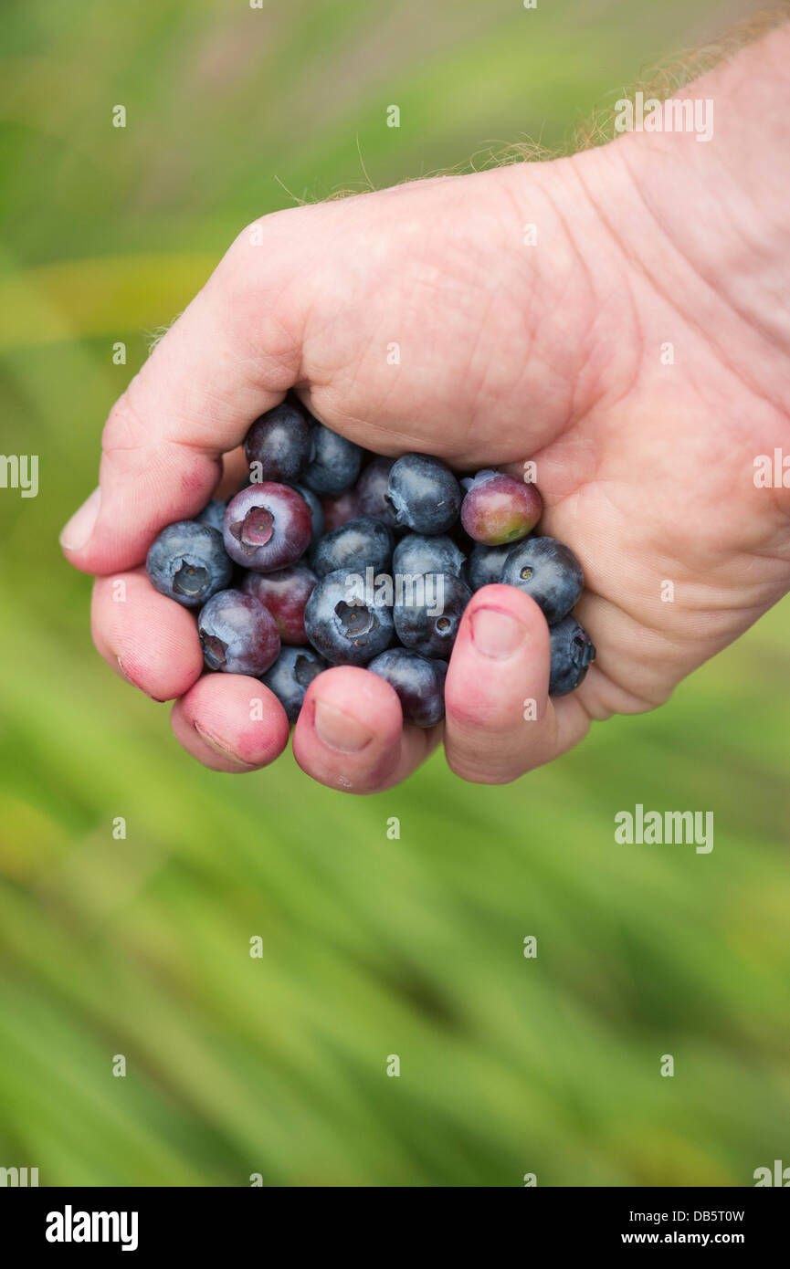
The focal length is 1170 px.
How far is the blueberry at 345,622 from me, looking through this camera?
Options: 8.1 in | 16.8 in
8.1 in
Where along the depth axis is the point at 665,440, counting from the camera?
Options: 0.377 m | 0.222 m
0.222 m
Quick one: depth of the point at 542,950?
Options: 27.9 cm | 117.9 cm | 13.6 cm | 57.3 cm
27.9 cm
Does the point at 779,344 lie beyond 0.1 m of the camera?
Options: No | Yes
Yes
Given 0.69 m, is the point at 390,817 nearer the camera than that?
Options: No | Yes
Yes
